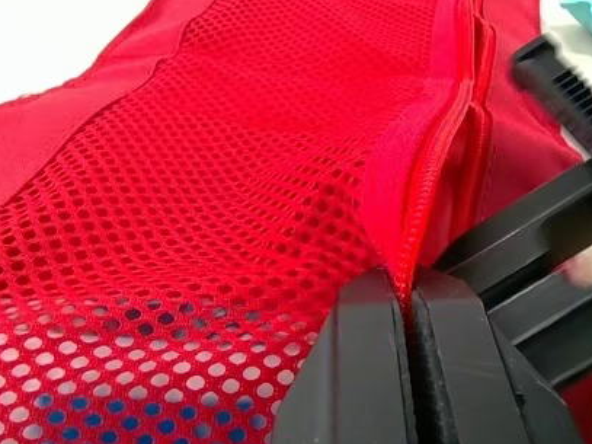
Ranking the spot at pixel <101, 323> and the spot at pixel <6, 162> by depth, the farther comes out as the spot at pixel <6, 162>.
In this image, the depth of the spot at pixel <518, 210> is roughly 12.0 centimeters.
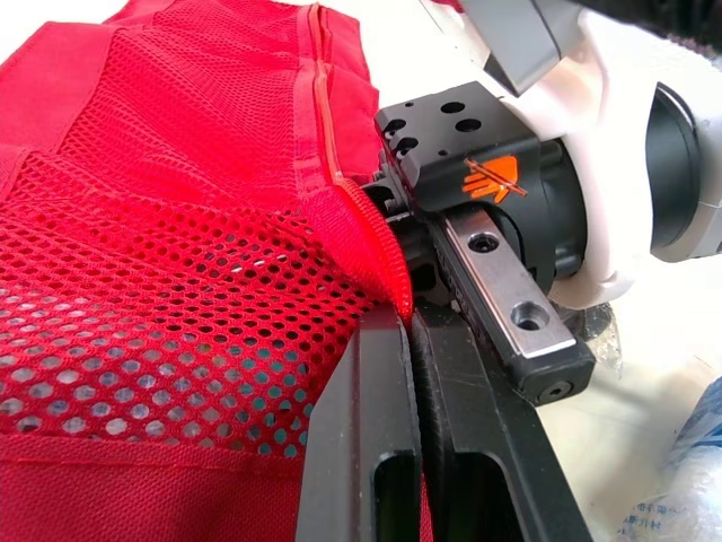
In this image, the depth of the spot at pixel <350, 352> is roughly 7.4 centimeters.
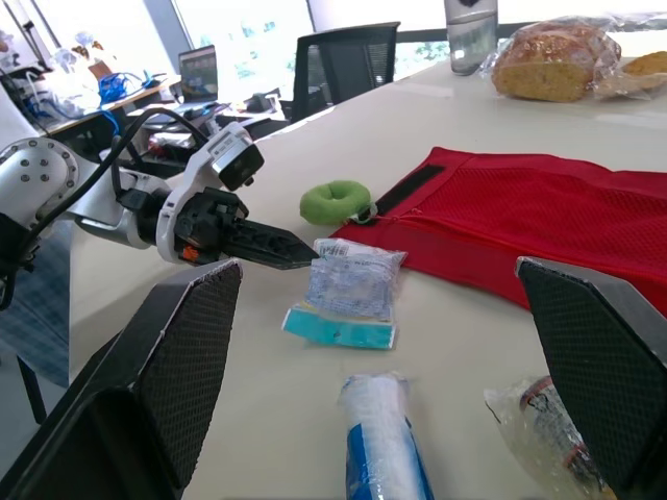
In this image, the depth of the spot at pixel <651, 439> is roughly 6.1 centimeters.
